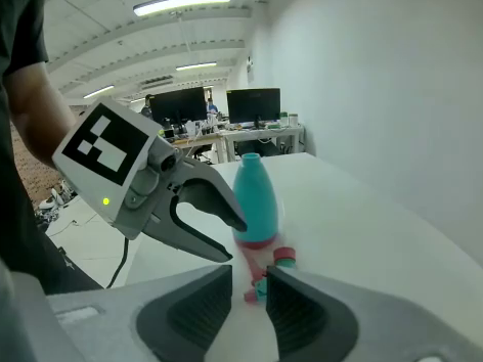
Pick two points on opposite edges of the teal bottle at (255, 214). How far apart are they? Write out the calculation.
Physical span ≈ 14.1 cm
Edges: (255, 153), (255, 249)
Span in pixels = 249 - 153 = 96 px
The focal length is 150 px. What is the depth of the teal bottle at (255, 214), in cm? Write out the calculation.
Distance from the camera = focal length * physical span / span in pixels = 150 * 14.1 / 96 = 22.0 cm
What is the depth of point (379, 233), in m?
0.24
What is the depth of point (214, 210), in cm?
20.4
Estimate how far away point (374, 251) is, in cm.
20.7
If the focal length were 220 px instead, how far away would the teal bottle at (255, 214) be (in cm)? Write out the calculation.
Distance from the camera = focal length * physical span / span in pixels = 220 * 14.1 / 96 = 32.3 cm
